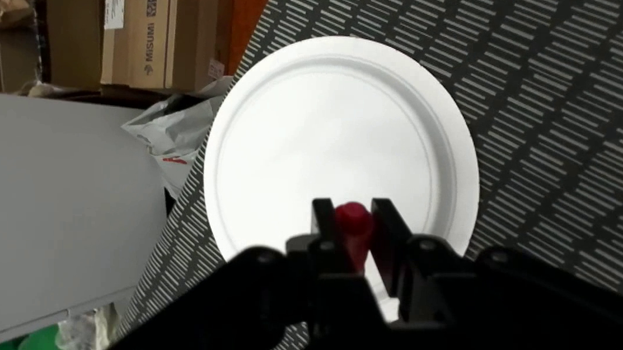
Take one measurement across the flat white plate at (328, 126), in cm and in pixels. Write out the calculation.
Physical span ≈ 25.0 cm
Opposite edges: (206, 150), (473, 143)
Span in the image = √((473 - 206)² + (150 - 143)²) = 267 px
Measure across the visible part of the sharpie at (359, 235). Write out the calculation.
Physical span ≈ 2.1 cm
Opposite edges: (348, 202), (366, 256)
Span in the image = √((366 - 348)² + (256 - 202)²) = 57 px
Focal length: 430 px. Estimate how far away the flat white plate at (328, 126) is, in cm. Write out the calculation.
Distance from the camera = focal length × physical span / span in the image = 430 × 25.0 / 267 = 40.3 cm
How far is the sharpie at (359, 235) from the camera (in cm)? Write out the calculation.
Distance from the camera = focal length × physical span / span in the image = 430 × 2.1 / 57 = 15.8 cm
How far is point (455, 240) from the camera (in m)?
0.33
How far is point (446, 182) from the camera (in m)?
0.33
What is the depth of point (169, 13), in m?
0.90
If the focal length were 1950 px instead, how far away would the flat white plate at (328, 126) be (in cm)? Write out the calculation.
Distance from the camera = focal length × physical span / span in the image = 1950 × 25.0 / 267 = 182.6 cm
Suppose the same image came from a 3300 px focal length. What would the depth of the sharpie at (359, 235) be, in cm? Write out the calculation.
Distance from the camera = focal length × physical span / span in the image = 3300 × 2.1 / 57 = 121.6 cm
